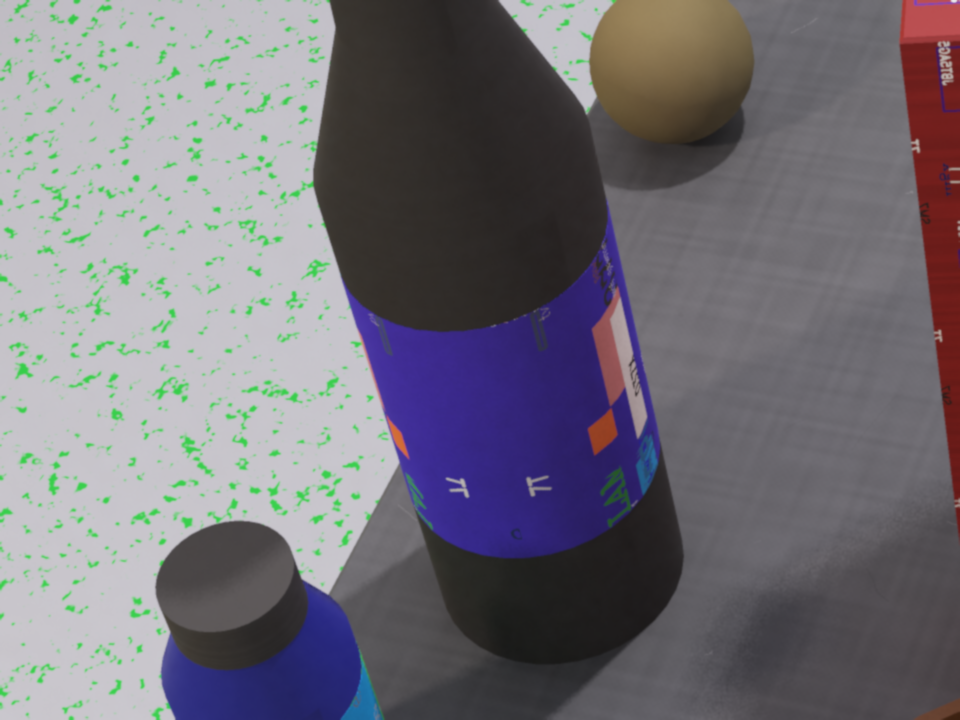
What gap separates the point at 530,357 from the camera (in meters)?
0.644

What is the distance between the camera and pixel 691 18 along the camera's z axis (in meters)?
0.804

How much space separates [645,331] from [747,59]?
3.26 inches

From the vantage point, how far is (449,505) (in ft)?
2.243

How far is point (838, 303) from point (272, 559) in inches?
8.14

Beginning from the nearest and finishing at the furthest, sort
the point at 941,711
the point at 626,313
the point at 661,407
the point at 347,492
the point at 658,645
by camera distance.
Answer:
the point at 941,711, the point at 626,313, the point at 658,645, the point at 661,407, the point at 347,492

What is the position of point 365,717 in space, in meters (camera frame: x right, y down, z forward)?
(-0.025, 0.078, 0.660)

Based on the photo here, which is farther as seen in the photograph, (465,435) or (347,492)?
(347,492)

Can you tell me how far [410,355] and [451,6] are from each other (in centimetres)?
8.6

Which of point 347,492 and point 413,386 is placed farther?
point 347,492

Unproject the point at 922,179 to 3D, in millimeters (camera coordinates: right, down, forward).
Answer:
(82, -34, 562)

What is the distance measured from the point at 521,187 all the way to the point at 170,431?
1082 millimetres

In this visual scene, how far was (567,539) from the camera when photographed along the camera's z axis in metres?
0.686

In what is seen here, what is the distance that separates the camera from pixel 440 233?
0.617 metres

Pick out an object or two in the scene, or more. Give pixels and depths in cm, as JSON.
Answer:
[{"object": "bottle", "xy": [255, 634], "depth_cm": 62.8}]

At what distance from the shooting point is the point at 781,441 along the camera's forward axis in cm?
75.2

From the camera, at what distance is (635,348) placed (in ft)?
2.222

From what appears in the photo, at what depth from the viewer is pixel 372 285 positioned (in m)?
0.636
